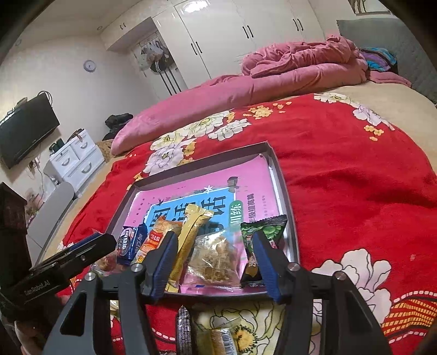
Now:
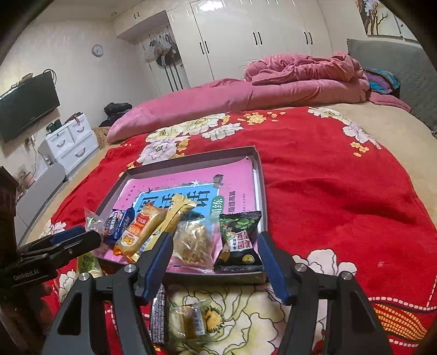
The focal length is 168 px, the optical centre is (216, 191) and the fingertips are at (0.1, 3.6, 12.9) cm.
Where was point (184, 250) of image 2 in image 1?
[206, 269]
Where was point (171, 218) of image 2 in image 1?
[187, 233]
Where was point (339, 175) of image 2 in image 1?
[359, 164]
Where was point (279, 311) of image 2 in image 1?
[316, 324]
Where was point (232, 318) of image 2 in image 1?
[265, 336]
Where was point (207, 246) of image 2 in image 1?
[230, 261]
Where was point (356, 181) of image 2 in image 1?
[377, 168]
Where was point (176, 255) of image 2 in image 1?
[197, 274]
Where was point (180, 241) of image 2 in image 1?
[201, 259]
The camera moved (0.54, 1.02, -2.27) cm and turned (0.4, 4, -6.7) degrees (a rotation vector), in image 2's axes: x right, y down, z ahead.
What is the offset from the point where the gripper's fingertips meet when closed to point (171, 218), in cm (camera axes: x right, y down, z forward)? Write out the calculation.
Same point in image 1: (187, 233)
Lens distortion: small
With the camera's turn undone = (187, 233) rotated by (-0.4, -4, 6.7) degrees = (170, 230)
Parallax in y = 230 − 218 = 12 px
Pixels from centre = 230 − 191 = 39 px
Depth = (focal length × move down − pixels from centre × move ahead) / parallax = (168 × 1.02 − 39 × (-2.27)) / 12 = (171.36 − (-88.53)) / 12 = 259.89 / 12 = 21.7 cm
Right of the camera ≈ -6.1 cm
Down from the camera ≈ 3.6 cm
From the fingertips = (right, down, depth) − fingertips = (-6.1, 3.6, 21.7) − (0.1, 3.6, 12.9) = (-6.2, 0.0, 8.8) cm
Between the fingers? no
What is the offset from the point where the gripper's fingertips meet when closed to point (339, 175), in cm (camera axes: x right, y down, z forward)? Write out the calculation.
Same point in image 1: (359, 164)
Lens distortion: too large to triangulate
Estimated depth ≈ 20.7 cm
Right of the camera ≈ 18.8 cm
Down from the camera ≈ -2.4 cm
From the fingertips = (right, down, depth) − fingertips = (18.8, -2.4, 20.7) − (0.1, 3.6, 12.9) = (18.7, -6.0, 7.8) cm
Between the fingers? no
